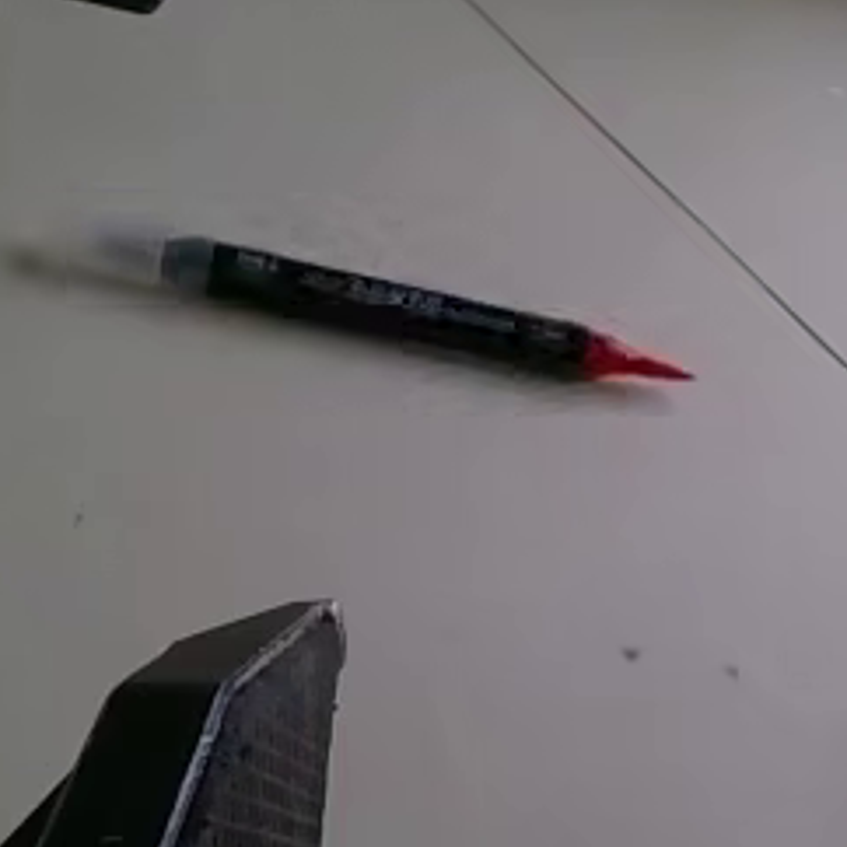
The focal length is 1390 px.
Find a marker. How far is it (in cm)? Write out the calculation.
Pixel: (292, 288)
Opposite edges: (100, 244), (687, 379)
Span in pixels = sqrt((687 - 100)^2 + (379 - 244)^2) = 602 px
True span ≈ 11.5 cm
Depth = focal length * true span / span in pixels = 1390 * 11.5 / 602 = 26.6 cm
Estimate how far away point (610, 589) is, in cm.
23.5
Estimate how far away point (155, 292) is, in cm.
24.7
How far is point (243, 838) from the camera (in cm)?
7.6
